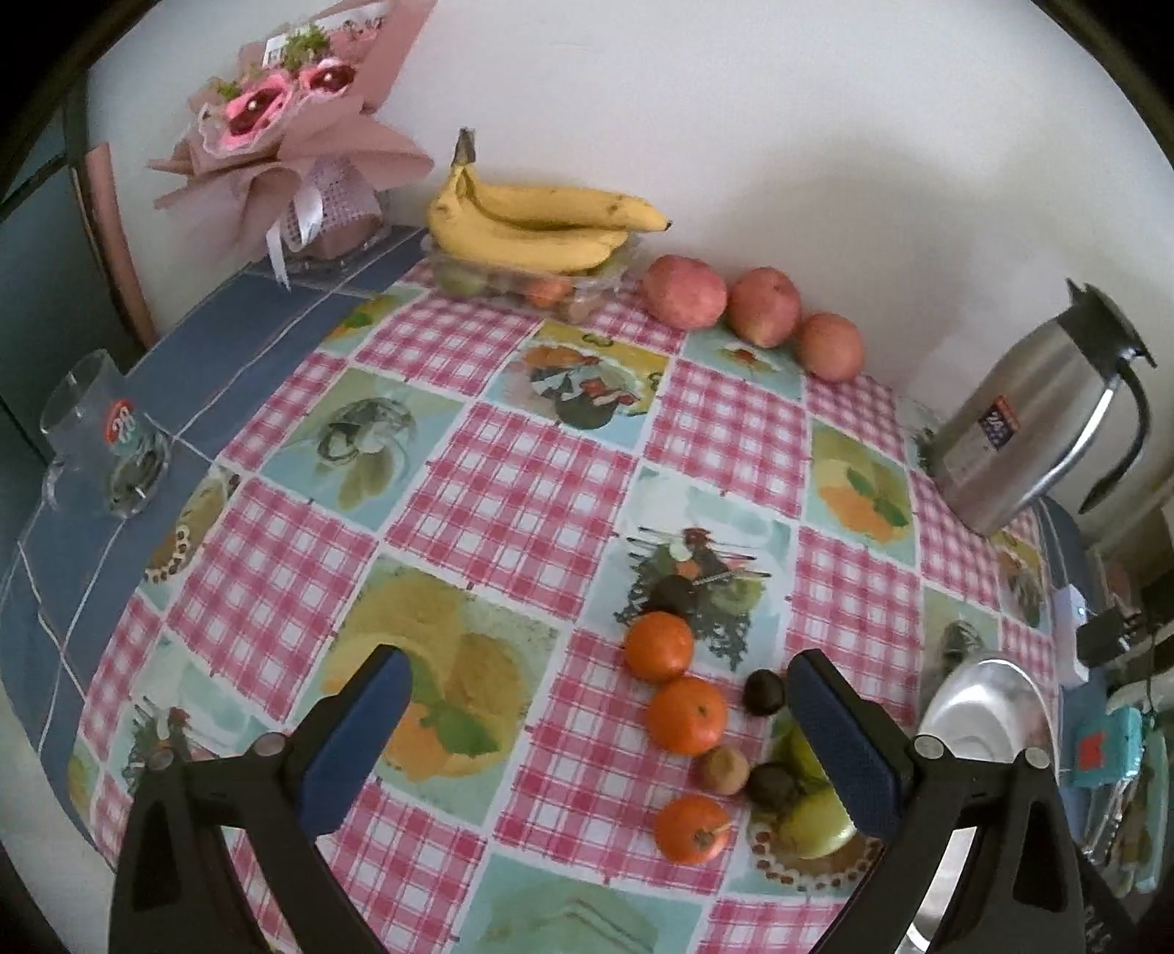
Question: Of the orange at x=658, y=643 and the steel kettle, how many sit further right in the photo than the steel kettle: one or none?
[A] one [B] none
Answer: B

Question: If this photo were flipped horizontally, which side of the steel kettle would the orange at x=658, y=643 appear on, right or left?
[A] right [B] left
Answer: A

